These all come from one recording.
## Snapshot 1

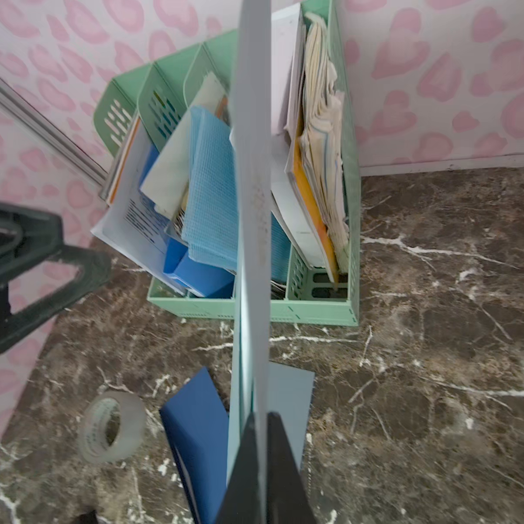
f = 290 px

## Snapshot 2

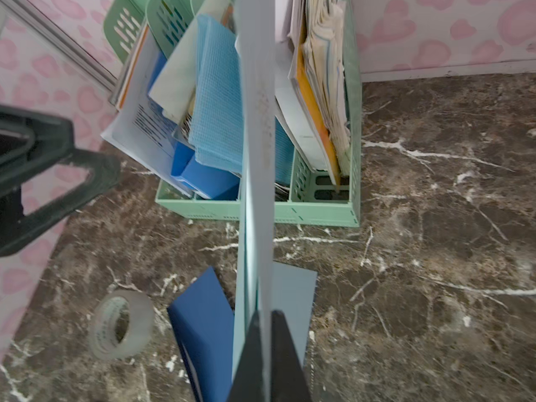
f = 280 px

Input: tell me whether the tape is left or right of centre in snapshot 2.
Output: Left
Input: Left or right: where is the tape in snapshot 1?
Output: Left
